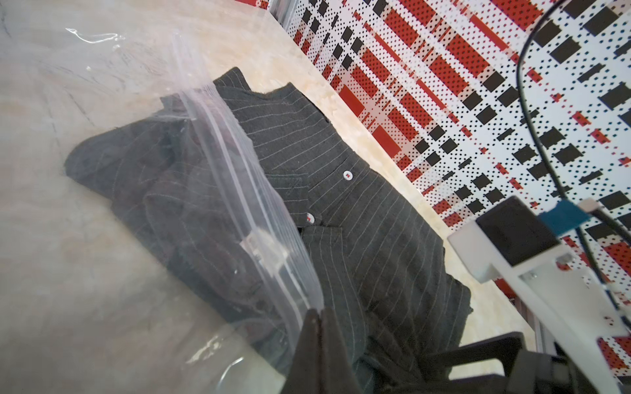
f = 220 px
**Depth to the spot at pixel 56,320, please.
(A) 62 millimeters
(B) 107 millimeters
(C) 182 millimeters**
(B)

**What distance separates the spot at pixel 425,99 from the camera?
(A) 279 millimeters
(B) 399 millimeters**
(B)

**How long would a straight line from the spot at pixel 398,334 to the spot at pixel 176,53 be?
(A) 181 millimeters
(B) 349 millimeters**
(B)

**Where along the depth axis is the spot at pixel 212,318, counting from the camera?
(A) 71 millimeters
(B) 139 millimeters**
(B)

**Where along the depth axis is the spot at pixel 176,53, counting from the camera?
(A) 246 millimeters
(B) 447 millimeters**
(A)

**How far from the spot at pixel 217,378 is the spot at pixel 212,318?
(A) 11 millimeters
(B) 18 millimeters
(C) 6 millimeters
(D) 30 millimeters**
(D)

